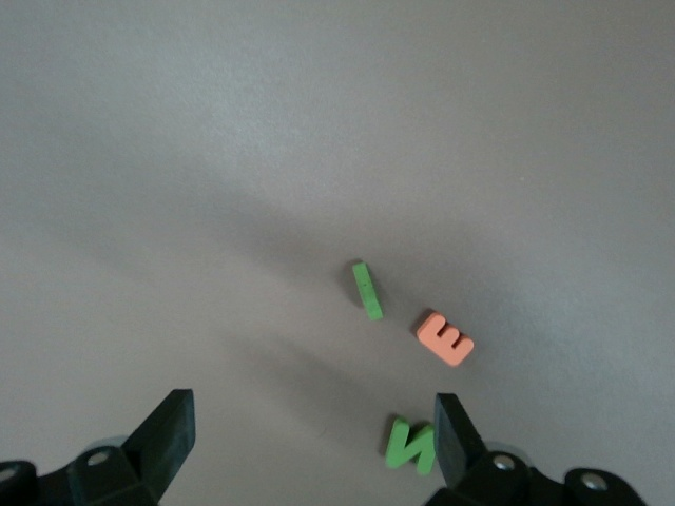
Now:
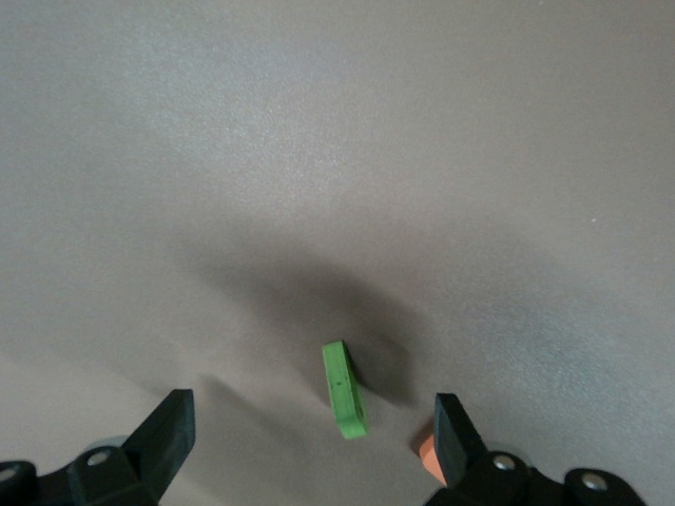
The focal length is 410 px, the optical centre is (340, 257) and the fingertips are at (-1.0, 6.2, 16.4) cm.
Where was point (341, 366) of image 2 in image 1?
[365, 276]
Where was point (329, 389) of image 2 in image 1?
[358, 288]
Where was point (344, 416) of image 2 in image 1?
[368, 303]
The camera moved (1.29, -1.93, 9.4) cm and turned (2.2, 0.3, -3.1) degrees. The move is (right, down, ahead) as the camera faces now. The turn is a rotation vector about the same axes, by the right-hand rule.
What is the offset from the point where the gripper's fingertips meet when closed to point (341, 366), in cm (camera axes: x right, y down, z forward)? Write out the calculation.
In image 1: (365, 276)
Lens distortion: small
Corrected for the turn = (365, 276) rotated by (-2.2, -0.3, 3.1) degrees = (361, 293)
Disparity in y = 293 − 366 = -73 px
Pixels from centre = 293 − 257 = 36 px
Depth = (focal length × move down − pixels from centre × move ahead) / disparity = (410 × (-1.93) − 36 × 9.4) / (-73) = (-791.3 − 338.4) / (-73) = -1129.7 / (-73) = 15.5 cm
Right of the camera = (x − centre x) × depth / focal length = (341 − 340) × 15.5 / 410 = 0.0 cm
Down from the camera = (y − centre y) × depth / focal length = (366 − 257) × 15.5 / 410 = 4.1 cm
From the fingertips = (right, down, depth) − fingertips = (0.0, 4.1, 15.5) − (-1.0, 6.2, 16.4) = (1.0, -2.1, -0.9) cm
Between the fingers? no
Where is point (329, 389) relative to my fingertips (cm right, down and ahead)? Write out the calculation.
In image 1: (358, 288)
Lens distortion: small
Corrected for the turn = (358, 288) rotated by (-2.2, -0.3, 3.1) degrees = (354, 305)
Disparity in y = 305 − 389 = -84 px
Pixels from centre = 305 − 257 = 48 px
Depth = (focal length × move down − pixels from centre × move ahead) / disparity = (410 × (-1.93) − 48 × 9.4) / (-84) = (-791.3 − 451.2) / (-84) = -1242.5 / (-84) = 14.8 cm
Right of the camera = (x − centre x) × depth / focal length = (329 − 340) × 14.8 / 410 = -0.4 cm
Down from the camera = (y − centre y) × depth / focal length = (389 − 257) × 14.8 / 410 = 4.8 cm
From the fingertips = (right, down, depth) − fingertips = (-0.4, 4.8, 14.8) − (-1.0, 6.2, 16.4) = (0.6, -1.4, -1.6) cm
Between the fingers? maybe
